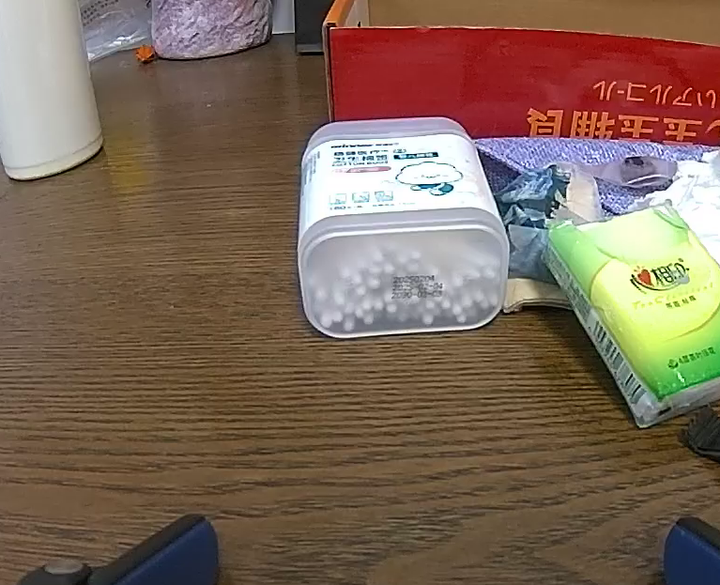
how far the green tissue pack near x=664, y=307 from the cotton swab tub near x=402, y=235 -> approximately 7.8 cm
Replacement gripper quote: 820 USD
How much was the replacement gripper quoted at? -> 820 USD
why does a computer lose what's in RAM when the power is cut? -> RAM is volatile, so it needs constant power to hold its data.
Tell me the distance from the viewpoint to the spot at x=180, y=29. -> approximately 55.8 cm
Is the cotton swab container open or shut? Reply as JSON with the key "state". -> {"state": "shut"}
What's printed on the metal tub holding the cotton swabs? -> The swab tub is clear plastic, not metal, and it has a white label with Chinese text and a cloud-like cartoon.
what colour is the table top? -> Brown wood
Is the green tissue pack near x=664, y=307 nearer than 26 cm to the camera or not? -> yes
